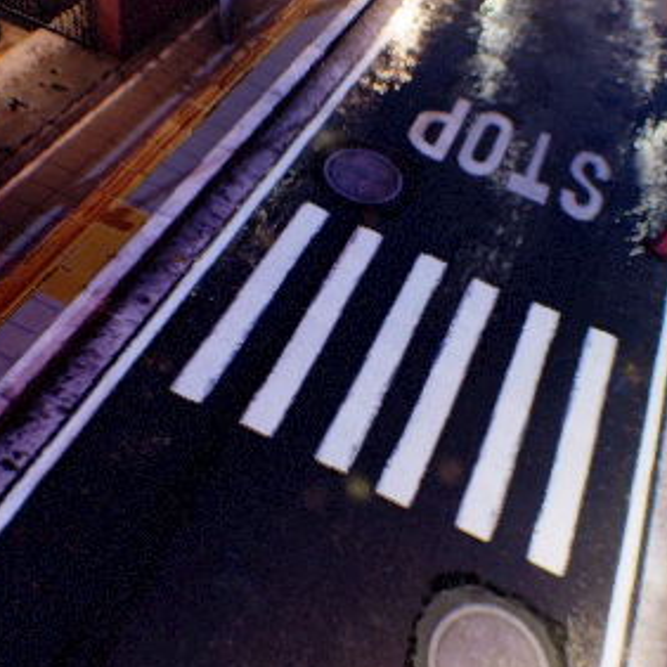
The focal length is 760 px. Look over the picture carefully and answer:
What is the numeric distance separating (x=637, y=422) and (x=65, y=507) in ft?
19.2

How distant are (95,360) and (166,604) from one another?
8.20ft

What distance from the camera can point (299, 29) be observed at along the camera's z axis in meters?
11.3

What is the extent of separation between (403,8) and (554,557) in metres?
9.43

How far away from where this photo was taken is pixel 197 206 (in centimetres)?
891

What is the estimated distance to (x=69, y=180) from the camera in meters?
8.53

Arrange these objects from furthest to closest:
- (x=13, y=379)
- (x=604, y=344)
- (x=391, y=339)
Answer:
(x=604, y=344), (x=391, y=339), (x=13, y=379)

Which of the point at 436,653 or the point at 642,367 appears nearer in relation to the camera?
the point at 436,653

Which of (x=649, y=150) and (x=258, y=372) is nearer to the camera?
(x=258, y=372)

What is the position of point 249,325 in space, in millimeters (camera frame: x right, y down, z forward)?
(-886, -90, 8016)

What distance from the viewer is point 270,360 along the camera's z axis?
25.6ft

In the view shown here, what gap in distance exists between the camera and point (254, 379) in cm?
761

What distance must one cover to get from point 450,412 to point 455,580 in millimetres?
1767

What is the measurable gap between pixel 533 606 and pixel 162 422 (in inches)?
148

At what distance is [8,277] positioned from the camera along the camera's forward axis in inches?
298

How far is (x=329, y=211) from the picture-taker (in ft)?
30.5

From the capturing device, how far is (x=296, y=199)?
933 cm

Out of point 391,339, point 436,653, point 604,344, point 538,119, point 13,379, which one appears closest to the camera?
point 436,653

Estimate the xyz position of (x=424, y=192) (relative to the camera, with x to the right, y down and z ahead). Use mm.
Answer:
(1188, -1836, 9853)

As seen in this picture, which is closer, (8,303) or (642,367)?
(8,303)

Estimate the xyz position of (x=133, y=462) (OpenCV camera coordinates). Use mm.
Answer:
(-1799, 1159, 6839)

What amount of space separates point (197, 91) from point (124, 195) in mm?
2219

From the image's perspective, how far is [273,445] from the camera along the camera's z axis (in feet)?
23.6
